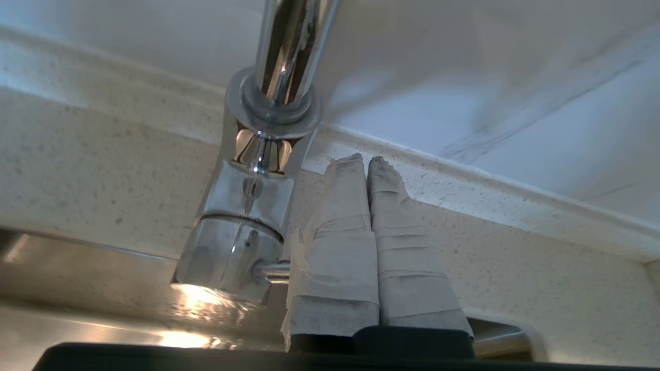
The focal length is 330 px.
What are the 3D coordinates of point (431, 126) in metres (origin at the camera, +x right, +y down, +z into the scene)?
(0.072, -0.044, 0.244)

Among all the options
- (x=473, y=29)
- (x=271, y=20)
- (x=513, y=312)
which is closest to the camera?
(x=271, y=20)

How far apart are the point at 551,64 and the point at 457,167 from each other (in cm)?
9.8

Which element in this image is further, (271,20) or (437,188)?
(437,188)

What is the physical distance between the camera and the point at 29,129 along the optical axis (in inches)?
8.50

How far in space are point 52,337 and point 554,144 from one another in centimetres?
49.8

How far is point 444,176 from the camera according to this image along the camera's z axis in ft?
0.90

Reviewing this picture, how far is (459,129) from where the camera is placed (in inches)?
9.60

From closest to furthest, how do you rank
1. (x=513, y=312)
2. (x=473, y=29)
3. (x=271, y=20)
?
1. (x=271, y=20)
2. (x=473, y=29)
3. (x=513, y=312)

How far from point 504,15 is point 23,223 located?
29.9 centimetres

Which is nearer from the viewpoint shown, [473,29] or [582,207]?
[473,29]

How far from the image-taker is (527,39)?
0.622 ft

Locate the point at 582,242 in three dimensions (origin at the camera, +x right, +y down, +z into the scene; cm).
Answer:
(25.8, 5.7, 34.1)

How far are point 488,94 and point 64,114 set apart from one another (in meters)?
0.29

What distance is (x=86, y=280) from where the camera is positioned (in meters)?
0.26

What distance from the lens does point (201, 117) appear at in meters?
0.24

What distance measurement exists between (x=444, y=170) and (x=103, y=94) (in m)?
0.26

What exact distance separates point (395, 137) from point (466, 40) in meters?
0.08

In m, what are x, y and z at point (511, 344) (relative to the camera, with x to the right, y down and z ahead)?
(0.158, 0.139, 0.292)

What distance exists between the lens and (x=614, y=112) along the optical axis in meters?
0.23

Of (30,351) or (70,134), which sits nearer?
(70,134)

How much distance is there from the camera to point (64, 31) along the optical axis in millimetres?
204

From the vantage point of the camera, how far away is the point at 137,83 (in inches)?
8.73
